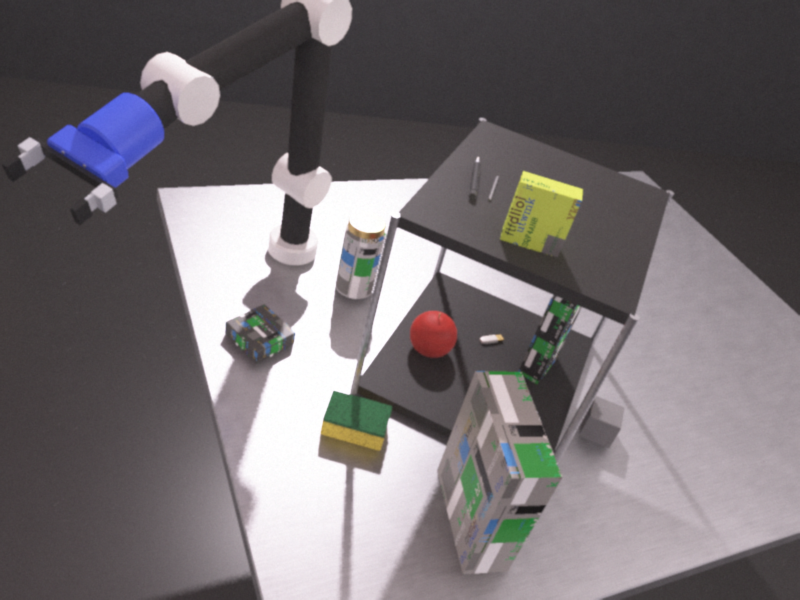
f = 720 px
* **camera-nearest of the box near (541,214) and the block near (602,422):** box
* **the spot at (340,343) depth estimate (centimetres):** 117.8
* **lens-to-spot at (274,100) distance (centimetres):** 333.2
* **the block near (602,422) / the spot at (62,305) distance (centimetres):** 168.3
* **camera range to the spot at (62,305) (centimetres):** 213.9
